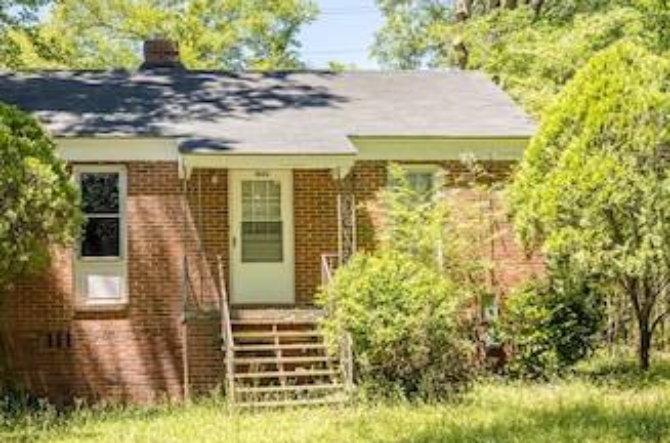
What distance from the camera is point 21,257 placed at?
1295cm

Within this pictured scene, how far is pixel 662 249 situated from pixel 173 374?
725 cm

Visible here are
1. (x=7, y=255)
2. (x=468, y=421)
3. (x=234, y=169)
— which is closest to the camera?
(x=468, y=421)

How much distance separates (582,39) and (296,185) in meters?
8.70

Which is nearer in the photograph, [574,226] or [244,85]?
[574,226]

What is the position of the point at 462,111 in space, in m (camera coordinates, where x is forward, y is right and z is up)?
(17.45, 2.22, 1.93)

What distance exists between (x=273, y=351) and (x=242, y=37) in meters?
19.3

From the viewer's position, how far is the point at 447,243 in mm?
15358

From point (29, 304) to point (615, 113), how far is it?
890 cm

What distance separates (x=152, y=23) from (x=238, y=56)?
324 cm

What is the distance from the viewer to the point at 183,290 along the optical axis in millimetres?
14827

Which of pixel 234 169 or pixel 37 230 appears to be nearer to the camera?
pixel 37 230

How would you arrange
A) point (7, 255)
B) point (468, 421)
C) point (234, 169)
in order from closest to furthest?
1. point (468, 421)
2. point (7, 255)
3. point (234, 169)

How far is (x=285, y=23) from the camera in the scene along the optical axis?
106 feet

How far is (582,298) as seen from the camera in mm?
14589

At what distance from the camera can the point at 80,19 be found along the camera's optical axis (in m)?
30.9

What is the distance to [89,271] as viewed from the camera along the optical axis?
49.3ft

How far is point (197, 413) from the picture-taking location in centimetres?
1246

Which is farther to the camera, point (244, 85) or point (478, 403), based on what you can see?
point (244, 85)

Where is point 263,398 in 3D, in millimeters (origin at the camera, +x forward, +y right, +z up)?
(13169, -974, -2397)

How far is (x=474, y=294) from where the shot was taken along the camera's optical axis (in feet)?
51.3

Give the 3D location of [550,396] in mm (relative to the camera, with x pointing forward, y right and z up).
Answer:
(12274, 2640, -2162)

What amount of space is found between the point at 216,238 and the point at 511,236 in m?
5.02
